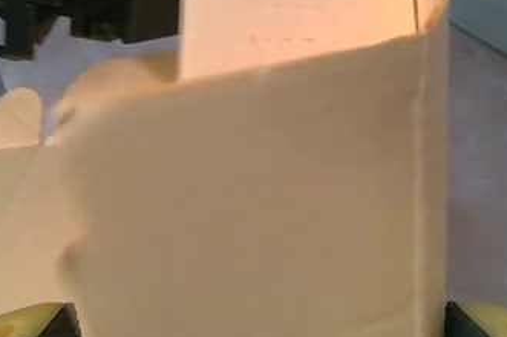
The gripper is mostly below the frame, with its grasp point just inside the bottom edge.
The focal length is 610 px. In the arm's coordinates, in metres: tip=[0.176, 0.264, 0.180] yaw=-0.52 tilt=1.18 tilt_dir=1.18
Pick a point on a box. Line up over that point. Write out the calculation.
Box: at (288, 251)
Going straight down, the gripper lands at: (263, 333)
Offset right in the image ≈ 0.011 m
Offset up in the image ≈ 0.001 m
Image right, in the arm's axes = (cos(yaw), sin(yaw)) = (cos(-0.52), sin(-0.52)) = (0.868, -0.497)
Image up, in the arm's axes = (-sin(yaw), cos(yaw)) = (0.497, 0.868)
Move = offset right · image right + offset up · image up = 0.011 · (0.868, -0.497) + 0.001 · (0.497, 0.868) = (0.010, -0.005) m
Goal = tip + move = (0.176, 0.264) + (0.010, -0.005) = (0.186, 0.259) m
Distance to move = √(0.010² + (-0.005)²) = 0.011 m
Lined up before the move (within 0.02 m)? 0.011 < 0.02, so yes
